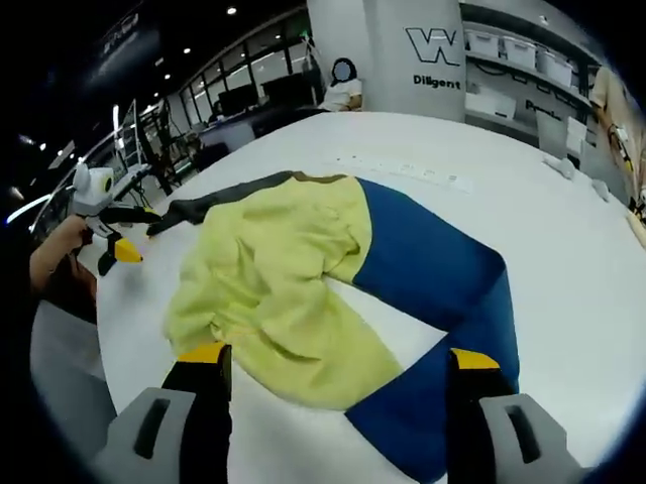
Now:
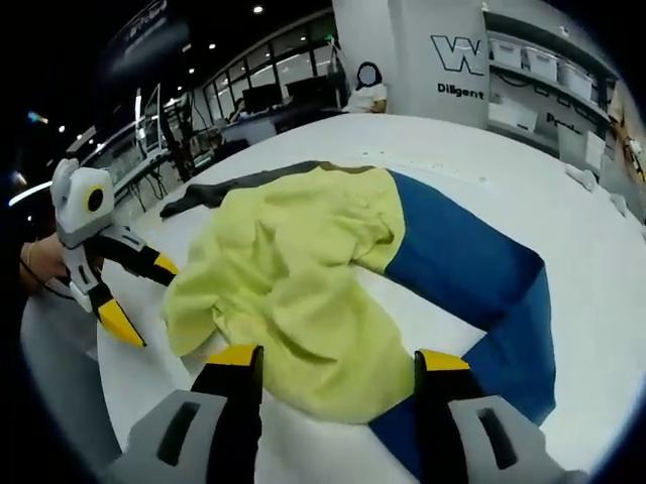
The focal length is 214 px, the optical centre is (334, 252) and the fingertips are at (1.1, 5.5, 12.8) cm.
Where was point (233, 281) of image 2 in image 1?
[225, 298]
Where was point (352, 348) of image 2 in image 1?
[333, 349]
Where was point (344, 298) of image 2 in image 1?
[321, 308]
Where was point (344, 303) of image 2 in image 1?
[322, 311]
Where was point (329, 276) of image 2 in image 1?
[305, 289]
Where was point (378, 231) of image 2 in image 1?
[345, 244]
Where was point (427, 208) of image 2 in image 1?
[394, 215]
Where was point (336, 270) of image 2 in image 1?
[311, 284]
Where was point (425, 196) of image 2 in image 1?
[393, 202]
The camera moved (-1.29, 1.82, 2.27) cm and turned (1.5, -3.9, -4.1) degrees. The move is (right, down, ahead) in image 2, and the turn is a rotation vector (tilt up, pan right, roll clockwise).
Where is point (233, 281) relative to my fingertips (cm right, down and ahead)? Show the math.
Same point in image 1: (225, 298)
Lens distortion: too large to triangulate
Depth by eye ≈ 17.2 cm
Right of the camera ≈ -8.9 cm
Down from the camera ≈ 2.6 cm
From the fingertips = (right, down, depth) − fingertips = (-8.9, 2.6, 17.2) − (1.1, 5.5, 12.8) = (-10.0, -2.9, 4.4) cm
If I closed now, would that point be between the fingertips? no
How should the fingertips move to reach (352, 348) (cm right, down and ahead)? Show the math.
Same point in image 1: (333, 349)
Lens distortion: too large to triangulate
Depth by eye ≈ 12.9 cm
Right of the camera ≈ 1.2 cm
Down from the camera ≈ 6.2 cm
From the fingertips = (right, down, depth) − fingertips = (1.2, 6.2, 12.9) − (1.1, 5.5, 12.8) = (0.1, 0.7, 0.1) cm
If I closed now, would that point be between the fingertips? yes
